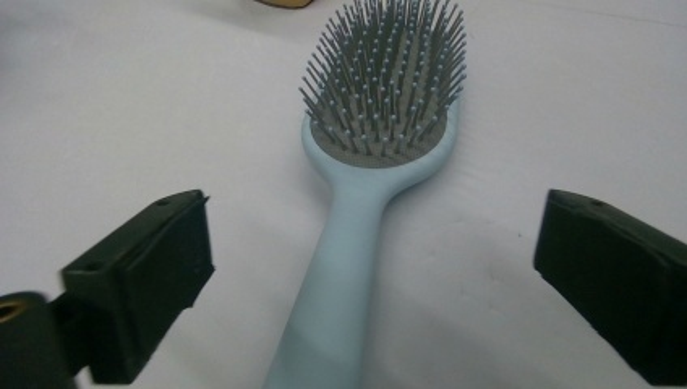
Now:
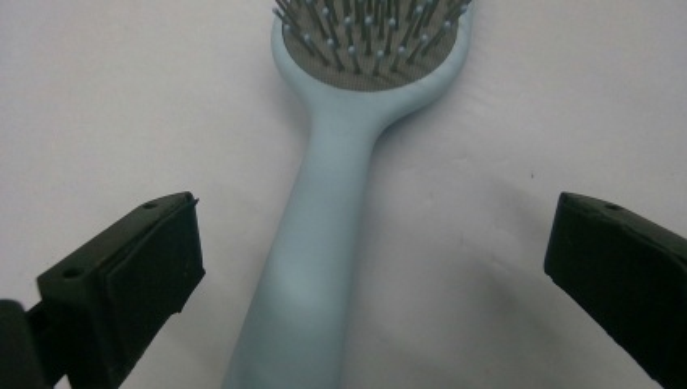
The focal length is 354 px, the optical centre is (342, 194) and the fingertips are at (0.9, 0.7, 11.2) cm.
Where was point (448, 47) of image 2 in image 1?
[439, 135]
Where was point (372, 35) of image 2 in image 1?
[379, 127]
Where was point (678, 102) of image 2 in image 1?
[638, 174]
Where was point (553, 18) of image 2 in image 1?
[526, 112]
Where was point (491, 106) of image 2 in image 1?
[480, 179]
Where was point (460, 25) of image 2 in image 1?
[448, 118]
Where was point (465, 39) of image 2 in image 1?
[453, 129]
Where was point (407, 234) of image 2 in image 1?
[414, 285]
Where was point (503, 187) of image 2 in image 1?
[495, 244]
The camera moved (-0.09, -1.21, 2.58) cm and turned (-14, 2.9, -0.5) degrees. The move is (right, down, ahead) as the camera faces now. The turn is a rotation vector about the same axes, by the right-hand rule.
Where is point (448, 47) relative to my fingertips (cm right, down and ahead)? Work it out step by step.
Match in image 1: (439, 135)
Lens distortion: small
Corrected for the turn = (439, 135) rotated by (14, -2.9, 0.5) degrees = (427, 43)
Shift in x = 427 - 448 = -21 px
Pixels from centre = 427 - 342 = 85 px
Depth = (focal length * move right - pixels from centre * move ahead) / shift = (354 * (-0.09) - 85 * 2.58) / (-21) = (-31.86 - 219.3) / (-21) = -251.16 / (-21) = 12.0 cm
Right of the camera = (x - centre x) * depth / focal length = (448 - 342) * 12.0 / 354 = 3.6 cm
Down from the camera = (y - centre y) * depth / focal length = (47 - 194) * 12.0 / 354 = -5.0 cm
From the fingertips = (right, down, depth) - fingertips = (3.6, -5.0, 12.0) - (0.9, 0.7, 11.2) = (2.7, -5.7, 0.8) cm
Between the fingers? no
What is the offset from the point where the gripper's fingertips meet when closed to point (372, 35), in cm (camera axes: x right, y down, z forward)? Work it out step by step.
Match in image 1: (379, 127)
Lens distortion: small
Corrected for the turn = (379, 127) rotated by (14, -2.9, 0.5) degrees = (364, 32)
Shift in x = 364 - 372 = -8 px, too small to triangulate
Depth by eye ≈ 11.3 cm
Right of the camera = (x - centre x) * depth / focal length = (372 - 342) * 11.3 / 354 = 1.0 cm
Down from the camera = (y - centre y) * depth / focal length = (35 - 194) * 11.3 / 354 = -5.1 cm
From the fingertips = (right, down, depth) - fingertips = (1.0, -5.1, 11.3) - (0.9, 0.7, 11.2) = (0.1, -5.8, 0.1) cm
Between the fingers? no
